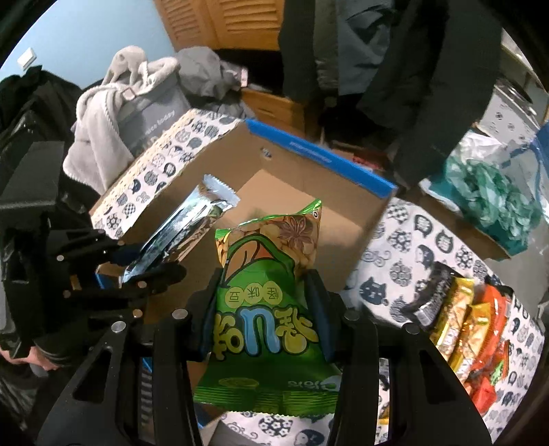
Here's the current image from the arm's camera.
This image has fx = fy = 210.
> At which pixel can you see a puffy green bag, and how far away, in cm? If it isn't there, say "absent".
(268, 309), 8.4 centimeters
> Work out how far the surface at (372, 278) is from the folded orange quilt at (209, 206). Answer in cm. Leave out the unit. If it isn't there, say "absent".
absent
> in the picture how much farther away the surface at (421, 288) is than the surface at (246, 285)
Answer in cm. Leave out the unit.
13.9
> camera to the surface at (348, 325) distance pls
Answer in cm. Leave out the unit.
6.8
